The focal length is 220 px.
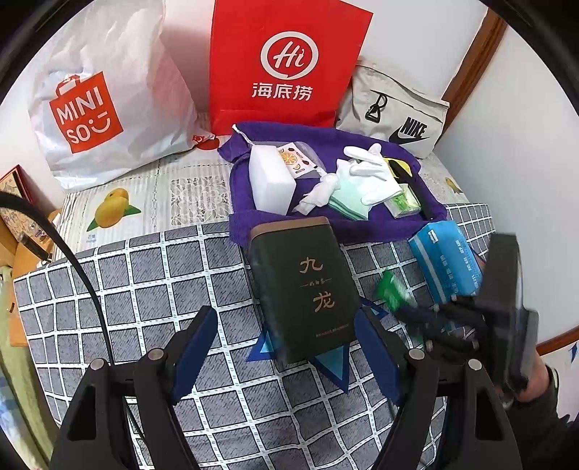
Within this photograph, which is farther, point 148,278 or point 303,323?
point 148,278

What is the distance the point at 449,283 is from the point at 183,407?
34.6 cm

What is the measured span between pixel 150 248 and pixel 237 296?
10.7 centimetres

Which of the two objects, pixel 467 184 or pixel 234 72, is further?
pixel 467 184

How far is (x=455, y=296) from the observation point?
200 millimetres

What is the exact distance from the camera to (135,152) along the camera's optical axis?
22.2cm

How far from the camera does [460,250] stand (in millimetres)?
250

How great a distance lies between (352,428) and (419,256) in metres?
0.253

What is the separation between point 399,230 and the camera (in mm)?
279

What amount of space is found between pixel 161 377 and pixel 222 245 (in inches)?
7.16

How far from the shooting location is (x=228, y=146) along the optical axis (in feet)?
1.006

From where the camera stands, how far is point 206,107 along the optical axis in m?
0.330

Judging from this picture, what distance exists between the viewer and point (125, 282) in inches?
7.44

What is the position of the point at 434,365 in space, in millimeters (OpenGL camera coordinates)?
(55, -42, -60)

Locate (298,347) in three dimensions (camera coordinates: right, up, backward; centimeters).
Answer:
(1.0, -7.2, -15.5)

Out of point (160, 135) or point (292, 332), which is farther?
point (160, 135)

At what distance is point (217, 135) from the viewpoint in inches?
13.35

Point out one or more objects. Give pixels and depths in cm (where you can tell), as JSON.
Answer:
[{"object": "white MINISO bag", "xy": [101, 109]}, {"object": "white sponge block", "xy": [269, 180], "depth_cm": 20.4}, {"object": "red paper bag", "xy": [286, 65], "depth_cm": 24.2}, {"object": "dark green tin", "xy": [302, 285], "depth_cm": 17.7}, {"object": "purple towel", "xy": [362, 232], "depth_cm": 26.0}, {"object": "blue tissue pack", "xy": [447, 261], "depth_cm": 24.2}]
